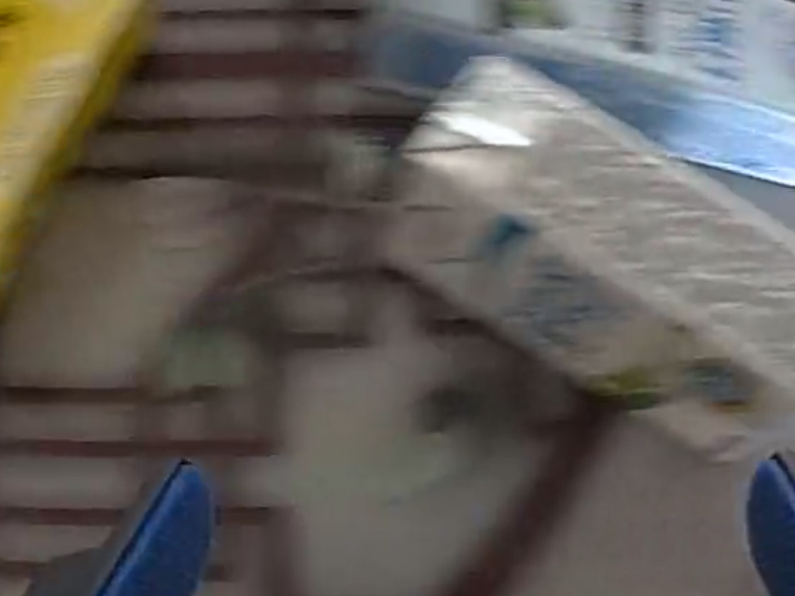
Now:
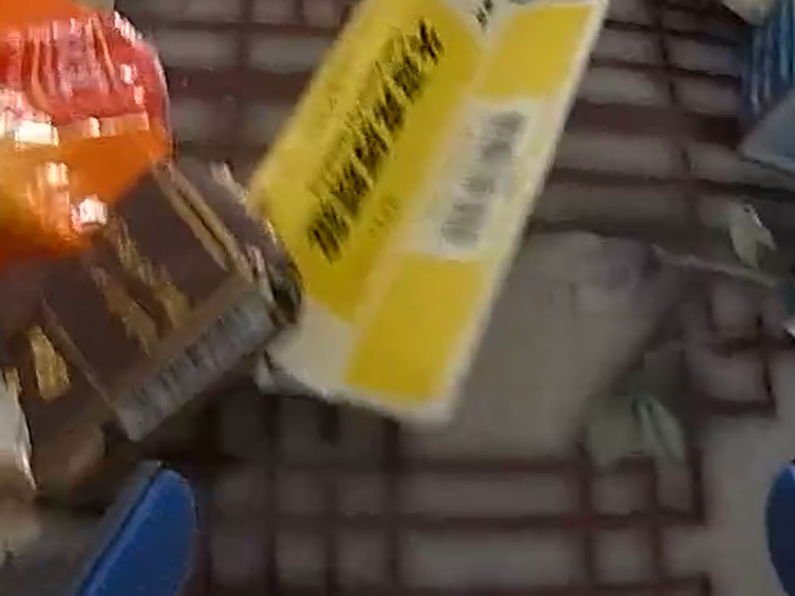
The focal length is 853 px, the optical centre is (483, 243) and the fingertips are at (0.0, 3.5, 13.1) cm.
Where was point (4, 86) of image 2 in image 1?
out of view
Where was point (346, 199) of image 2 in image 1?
out of view
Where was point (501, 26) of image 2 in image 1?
out of view
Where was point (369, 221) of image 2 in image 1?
out of view
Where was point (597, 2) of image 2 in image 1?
out of view
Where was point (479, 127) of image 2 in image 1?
[34, 84]
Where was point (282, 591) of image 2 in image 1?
out of view
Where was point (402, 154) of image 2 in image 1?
out of view
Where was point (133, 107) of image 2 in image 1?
out of view
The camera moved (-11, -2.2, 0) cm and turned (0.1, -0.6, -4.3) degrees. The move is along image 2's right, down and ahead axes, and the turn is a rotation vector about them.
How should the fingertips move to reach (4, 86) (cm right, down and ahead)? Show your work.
In image 1: out of view, so can't triangulate
Estimated depth ≈ 16.7 cm
Right of the camera ≈ -10.7 cm
Down from the camera ≈ -3.5 cm
From the fingertips = (right, down, depth) − fingertips = (-10.7, -3.5, 16.7) − (0.0, 3.5, 13.1) = (-10.7, -7.0, 3.6) cm
Between the fingers? no
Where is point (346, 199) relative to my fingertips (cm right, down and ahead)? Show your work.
In image 1: out of view, so can't triangulate
Estimated depth ≈ 18.0 cm
Right of the camera = (x − centre x) × depth ÷ focal length = (346 − 483) × 18.0 ÷ 853 = -2.9 cm
Down from the camera = (y − centre y) × depth ÷ focal length = (199 − 243) × 18.0 ÷ 853 = -0.9 cm
From the fingertips = (right, down, depth) − fingertips = (-2.9, -0.9, 18.0) − (0.0, 3.5, 13.1) = (-2.9, -4.4, 4.9) cm
Between the fingers? no
